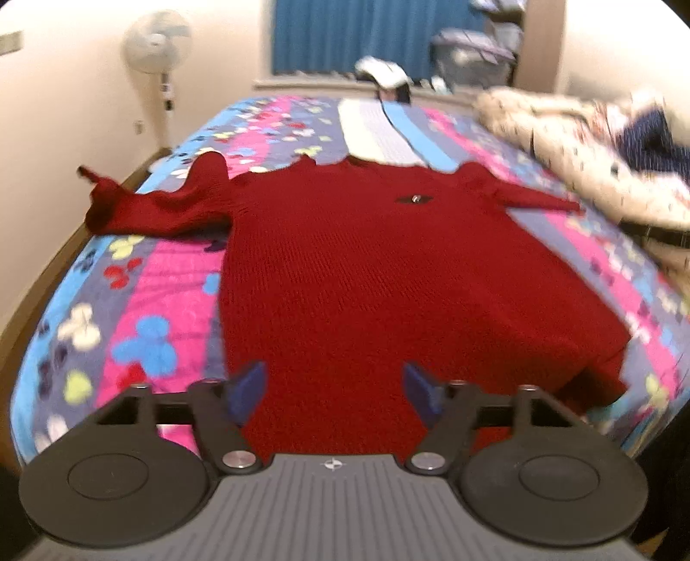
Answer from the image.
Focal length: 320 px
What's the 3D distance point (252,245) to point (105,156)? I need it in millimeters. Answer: 1634 millimetres
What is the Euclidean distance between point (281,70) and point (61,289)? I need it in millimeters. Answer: 2655 millimetres
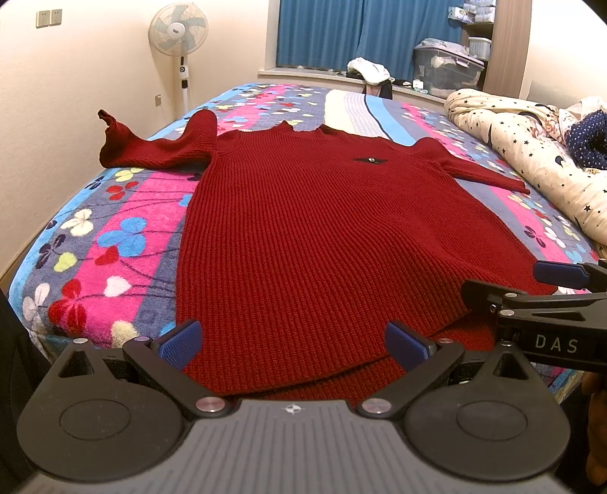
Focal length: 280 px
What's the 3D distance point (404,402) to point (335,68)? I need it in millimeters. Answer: 2921 millimetres
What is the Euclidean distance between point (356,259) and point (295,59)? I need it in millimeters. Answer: 2755 millimetres
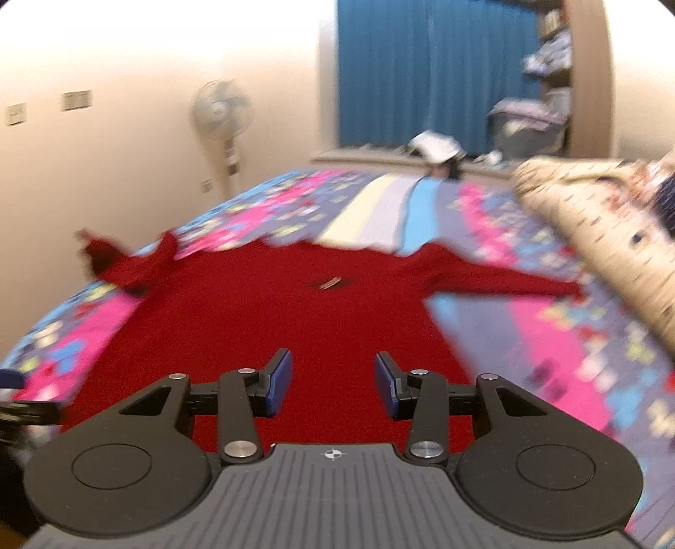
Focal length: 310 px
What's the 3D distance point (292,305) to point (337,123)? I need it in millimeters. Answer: 2566 millimetres
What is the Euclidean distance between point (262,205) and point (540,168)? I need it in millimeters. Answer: 1162 millimetres
